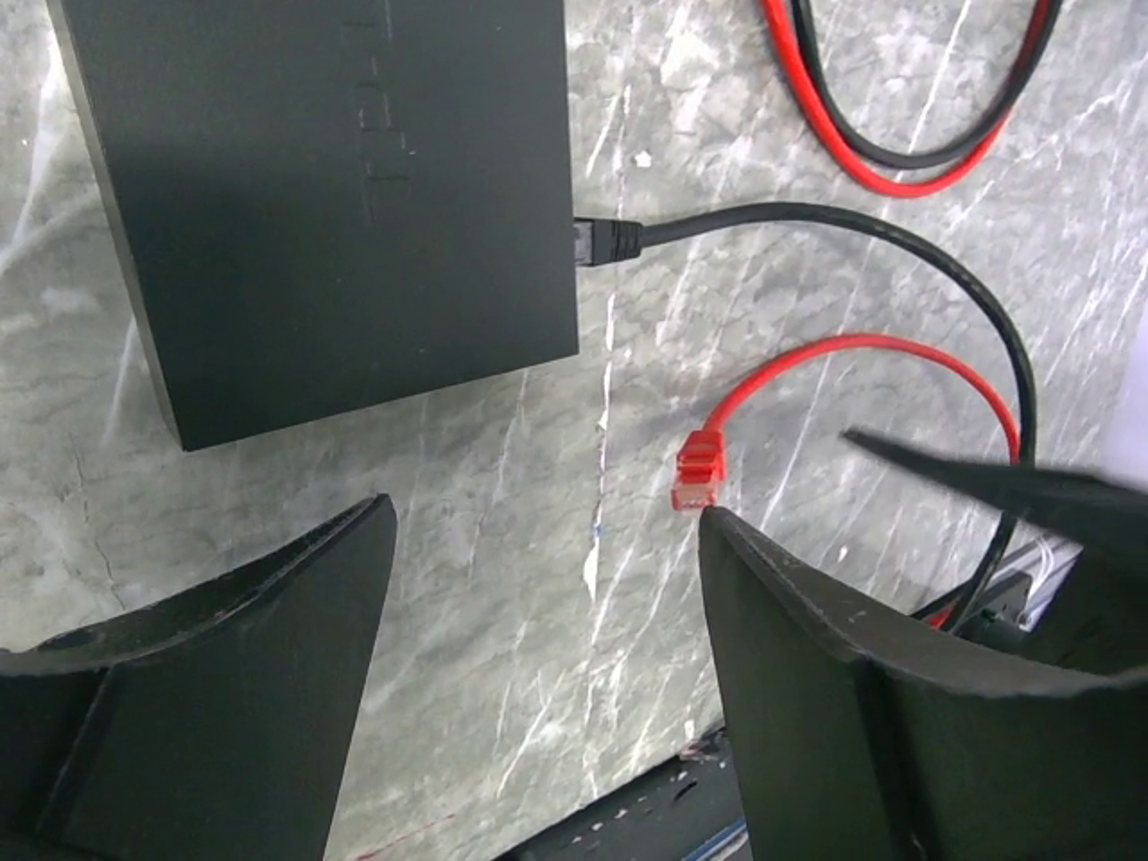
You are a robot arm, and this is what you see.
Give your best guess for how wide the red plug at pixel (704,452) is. 1.5 centimeters
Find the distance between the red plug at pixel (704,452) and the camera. 21.0 centimeters
